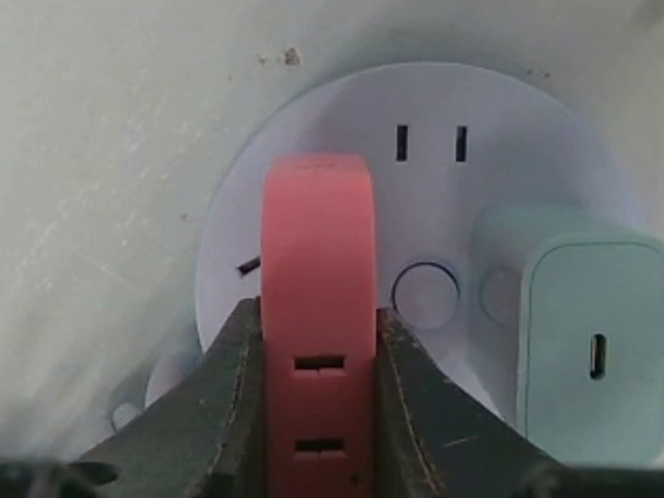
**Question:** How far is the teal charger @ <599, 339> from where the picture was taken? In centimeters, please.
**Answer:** 14.0

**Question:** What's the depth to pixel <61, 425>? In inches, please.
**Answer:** 8.3

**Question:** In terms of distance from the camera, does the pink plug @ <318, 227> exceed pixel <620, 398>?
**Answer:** no

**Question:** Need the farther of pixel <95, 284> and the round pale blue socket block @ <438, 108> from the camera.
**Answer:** pixel <95, 284>

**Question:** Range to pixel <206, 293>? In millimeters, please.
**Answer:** 176

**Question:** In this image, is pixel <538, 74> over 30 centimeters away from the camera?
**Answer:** no

